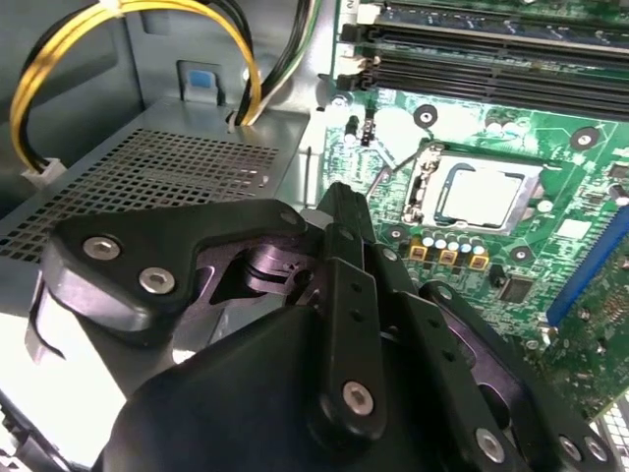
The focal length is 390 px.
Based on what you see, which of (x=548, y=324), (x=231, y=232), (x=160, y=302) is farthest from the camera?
(x=548, y=324)

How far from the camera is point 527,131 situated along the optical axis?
7.17 inches

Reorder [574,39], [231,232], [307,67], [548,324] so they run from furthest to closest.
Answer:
[548,324] > [307,67] > [574,39] > [231,232]

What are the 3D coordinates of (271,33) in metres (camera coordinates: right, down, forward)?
(-0.020, -0.094, 0.183)

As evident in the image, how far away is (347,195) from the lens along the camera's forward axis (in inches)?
5.99

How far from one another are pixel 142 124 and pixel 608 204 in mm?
237

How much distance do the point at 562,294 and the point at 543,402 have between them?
0.584ft

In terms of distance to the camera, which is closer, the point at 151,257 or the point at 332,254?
the point at 151,257

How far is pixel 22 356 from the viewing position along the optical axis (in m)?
0.113

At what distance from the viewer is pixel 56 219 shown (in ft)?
0.426

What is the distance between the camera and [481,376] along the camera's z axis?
0.103m

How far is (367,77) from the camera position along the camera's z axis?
0.544ft

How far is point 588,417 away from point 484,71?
18.2 cm

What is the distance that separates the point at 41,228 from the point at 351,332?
0.110 meters

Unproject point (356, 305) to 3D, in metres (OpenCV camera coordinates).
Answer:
(0.009, 0.016, 0.086)

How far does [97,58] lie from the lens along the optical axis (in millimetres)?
180

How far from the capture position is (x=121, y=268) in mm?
70

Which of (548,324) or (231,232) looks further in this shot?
(548,324)

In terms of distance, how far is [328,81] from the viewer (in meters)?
0.185

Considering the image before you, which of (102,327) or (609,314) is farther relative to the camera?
(609,314)

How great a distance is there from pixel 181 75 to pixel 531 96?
17.2 cm

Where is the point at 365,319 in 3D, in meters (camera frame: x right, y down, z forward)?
(0.011, 0.018, 0.083)

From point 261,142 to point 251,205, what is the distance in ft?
0.265
